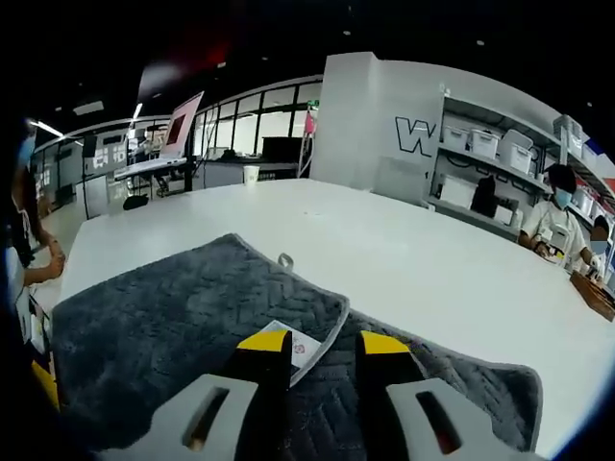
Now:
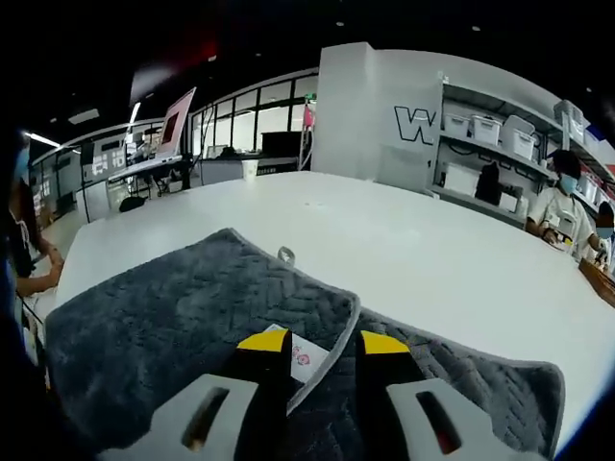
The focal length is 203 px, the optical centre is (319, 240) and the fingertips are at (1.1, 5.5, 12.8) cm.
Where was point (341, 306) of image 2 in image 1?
[333, 307]
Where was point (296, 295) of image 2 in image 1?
[294, 296]
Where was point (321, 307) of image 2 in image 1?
[316, 308]
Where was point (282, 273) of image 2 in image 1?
[282, 277]
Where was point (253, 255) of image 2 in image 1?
[255, 260]
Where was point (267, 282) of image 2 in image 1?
[269, 285]
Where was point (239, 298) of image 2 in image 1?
[244, 297]
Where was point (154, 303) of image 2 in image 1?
[165, 300]
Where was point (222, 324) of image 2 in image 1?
[230, 318]
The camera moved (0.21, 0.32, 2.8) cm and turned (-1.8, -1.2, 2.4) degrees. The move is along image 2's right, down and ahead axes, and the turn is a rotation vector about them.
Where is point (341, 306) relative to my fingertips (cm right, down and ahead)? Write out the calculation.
Match in image 1: (333, 307)
Lens distortion: small
Corrected for the turn = (333, 307) rotated by (1.8, 1.2, -2.4) degrees = (340, 299)
Shift in y = 299 - 306 = -7 px, too small to triangulate
Depth: about 17.6 cm
Right of the camera: about 2.0 cm
Down from the camera: about 6.0 cm
From the fingertips = (right, down, depth) - fingertips = (2.0, 6.0, 17.6) - (1.1, 5.5, 12.8) = (0.9, 0.5, 4.8) cm
If I closed now, would that point be between the fingertips? no
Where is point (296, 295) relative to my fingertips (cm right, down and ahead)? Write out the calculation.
Match in image 1: (294, 296)
Lens distortion: small
Corrected for the turn = (294, 296) rotated by (1.8, 1.2, -2.4) degrees = (301, 290)
Shift in x = 301 - 296 = 5 px, too small to triangulate
Depth: about 18.6 cm
Right of the camera: about -2.2 cm
Down from the camera: about 5.2 cm
From the fingertips = (right, down, depth) - fingertips = (-2.2, 5.2, 18.6) - (1.1, 5.5, 12.8) = (-3.3, -0.3, 5.8) cm
If I closed now, would that point be between the fingertips? no
